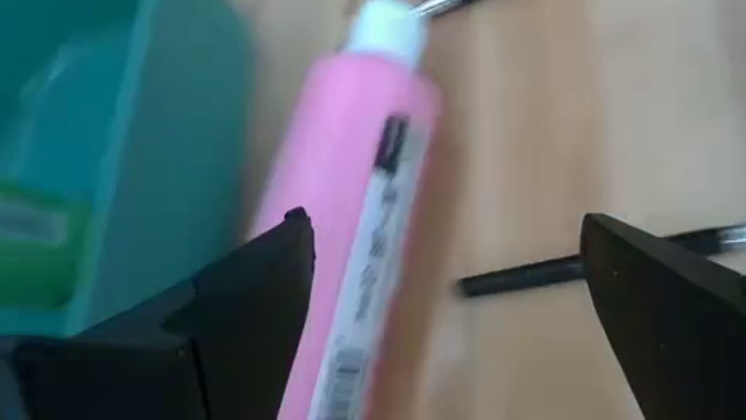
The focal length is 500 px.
[request] how wide the white cap near 388,29 is? Answer in cm. Round it. Tell me briefly.
[reply] Somewhere near 3 centimetres.
[request] closer to camera: the bottle near 349,166 or the white cap near 388,29? Tell me briefly.
[reply] Should be the bottle.
